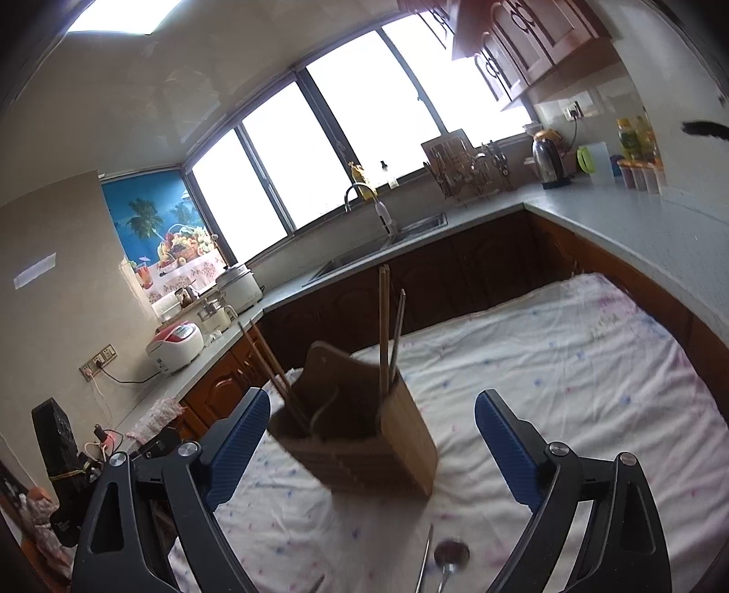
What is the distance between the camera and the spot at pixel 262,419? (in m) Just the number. 0.103
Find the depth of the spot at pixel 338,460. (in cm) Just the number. 26.1
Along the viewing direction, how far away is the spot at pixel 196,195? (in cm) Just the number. 200.0
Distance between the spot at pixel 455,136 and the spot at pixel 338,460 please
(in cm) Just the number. 159.7
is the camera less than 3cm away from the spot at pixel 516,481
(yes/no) No.
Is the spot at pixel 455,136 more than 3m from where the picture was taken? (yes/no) No.
